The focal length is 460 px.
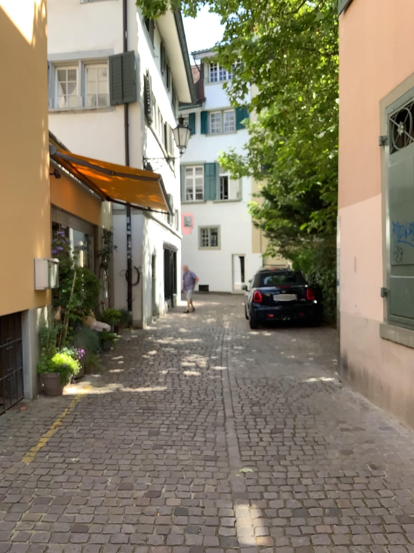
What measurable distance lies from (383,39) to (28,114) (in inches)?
146

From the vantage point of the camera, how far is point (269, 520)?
8.77 feet

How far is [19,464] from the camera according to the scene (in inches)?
134

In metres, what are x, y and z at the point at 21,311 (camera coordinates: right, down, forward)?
(-1.96, 0.38, 4.89)

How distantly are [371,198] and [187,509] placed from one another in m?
3.51

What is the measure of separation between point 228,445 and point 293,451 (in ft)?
1.74

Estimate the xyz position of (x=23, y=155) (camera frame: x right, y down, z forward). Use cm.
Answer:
(-195, -126, 491)

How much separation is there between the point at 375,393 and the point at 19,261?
12.7ft

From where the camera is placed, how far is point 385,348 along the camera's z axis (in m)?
4.62

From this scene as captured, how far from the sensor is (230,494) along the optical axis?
2.97m

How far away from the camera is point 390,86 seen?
14.0ft

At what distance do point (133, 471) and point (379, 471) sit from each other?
174 centimetres

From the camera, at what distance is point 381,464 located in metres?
3.36

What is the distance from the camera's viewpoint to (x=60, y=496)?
2928mm

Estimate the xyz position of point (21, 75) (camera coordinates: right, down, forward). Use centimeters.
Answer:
(-194, -207, 483)

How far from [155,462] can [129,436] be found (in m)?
0.60

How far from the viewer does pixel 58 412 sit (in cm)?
463

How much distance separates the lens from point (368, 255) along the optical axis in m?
4.86
